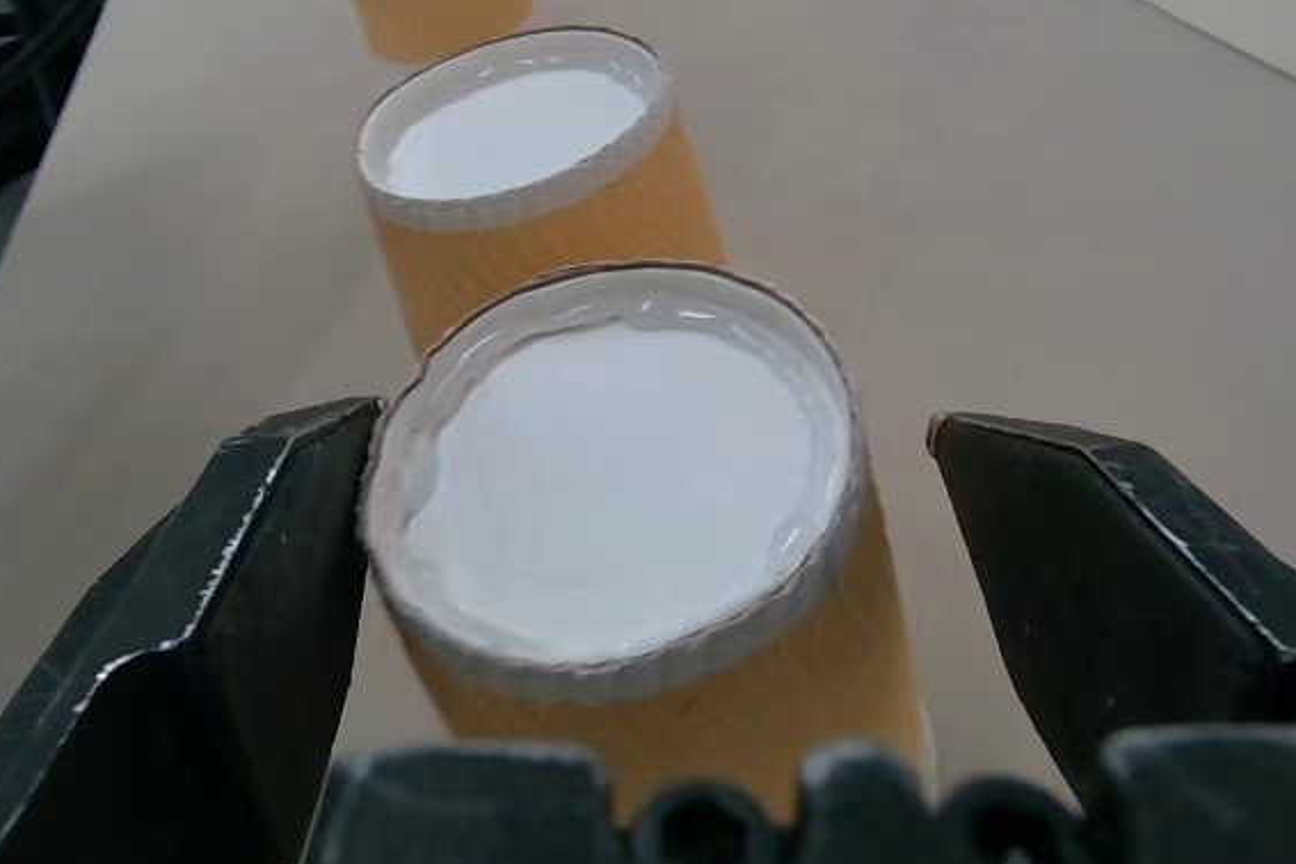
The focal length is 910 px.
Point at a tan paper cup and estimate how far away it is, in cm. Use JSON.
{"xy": [622, 524], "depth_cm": 7.7}
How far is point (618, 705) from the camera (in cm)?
7.1
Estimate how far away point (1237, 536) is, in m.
0.066
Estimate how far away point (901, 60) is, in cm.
28.9
